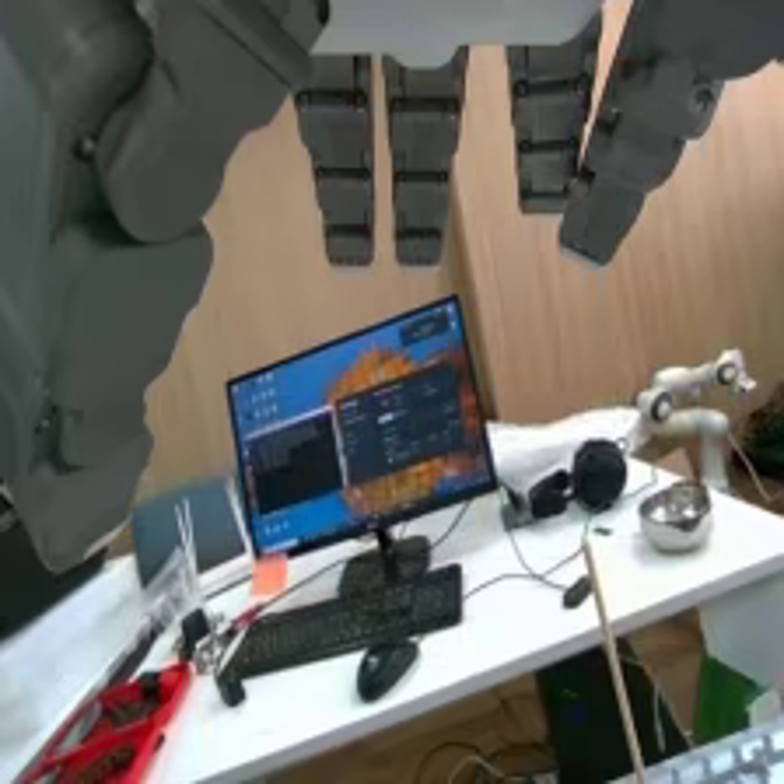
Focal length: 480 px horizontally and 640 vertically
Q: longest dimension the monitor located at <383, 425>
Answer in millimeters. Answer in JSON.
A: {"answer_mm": 534}
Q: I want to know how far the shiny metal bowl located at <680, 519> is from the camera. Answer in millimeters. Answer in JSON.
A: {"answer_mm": 743}
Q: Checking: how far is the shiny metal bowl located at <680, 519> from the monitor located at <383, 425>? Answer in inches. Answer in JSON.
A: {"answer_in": 22.1}
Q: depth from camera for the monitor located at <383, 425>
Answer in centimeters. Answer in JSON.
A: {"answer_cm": 103.0}
